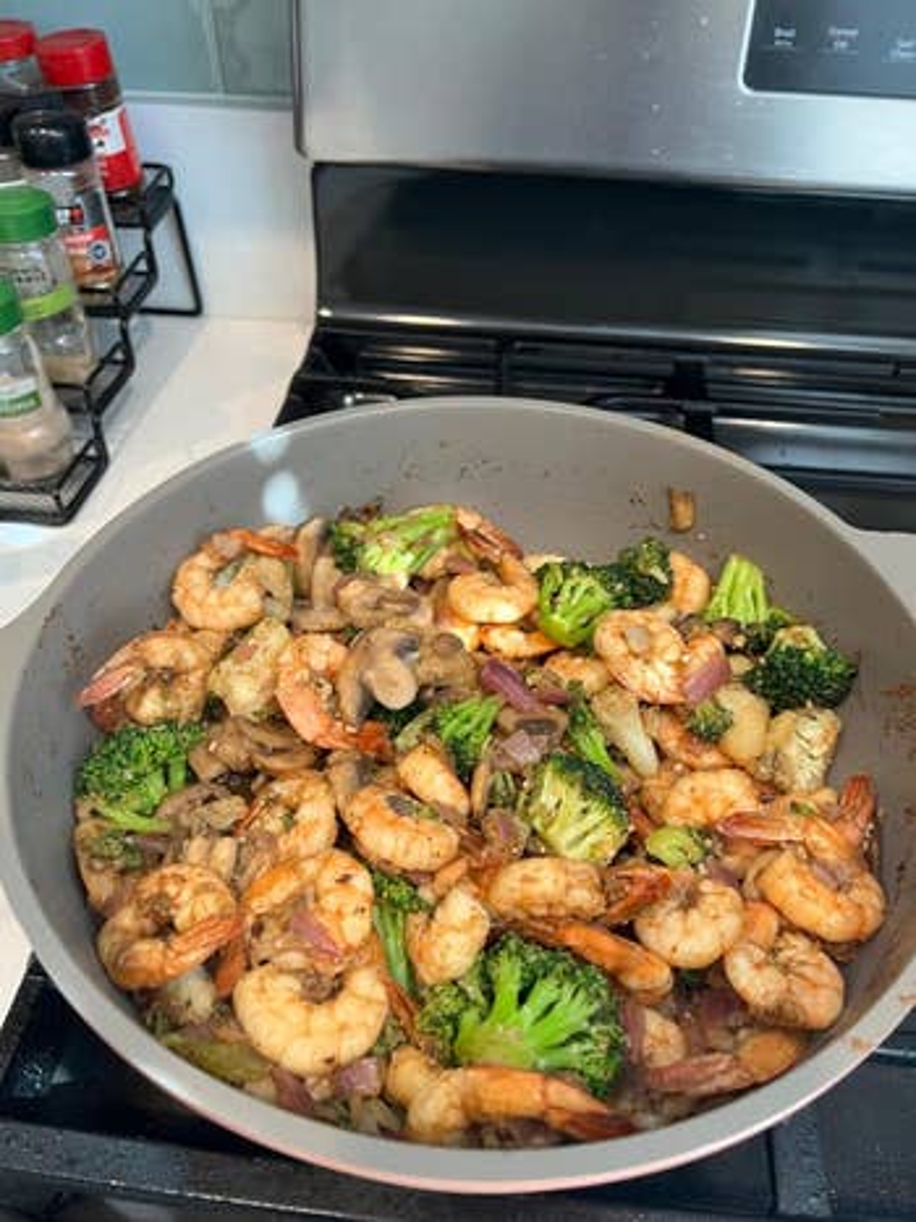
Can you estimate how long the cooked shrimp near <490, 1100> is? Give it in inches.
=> It's about 3.0 in long.
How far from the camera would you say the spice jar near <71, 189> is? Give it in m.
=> I'd say 0.736 m.
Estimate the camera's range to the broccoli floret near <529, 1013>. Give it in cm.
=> Around 53.9 cm.
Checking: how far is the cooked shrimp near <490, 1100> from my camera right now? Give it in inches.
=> About 20.1 in from the camera.
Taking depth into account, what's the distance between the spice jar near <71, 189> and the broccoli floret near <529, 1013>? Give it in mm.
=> Best guess: 419 mm.
